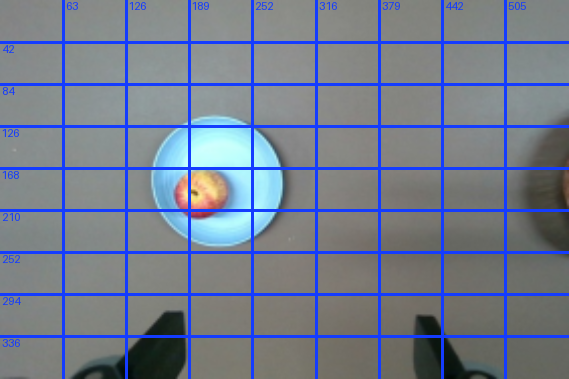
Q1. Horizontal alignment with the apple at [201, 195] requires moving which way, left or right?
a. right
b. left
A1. b

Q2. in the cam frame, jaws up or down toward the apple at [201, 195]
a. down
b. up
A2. b

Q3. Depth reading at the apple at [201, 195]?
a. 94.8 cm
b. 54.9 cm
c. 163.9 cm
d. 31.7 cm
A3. b

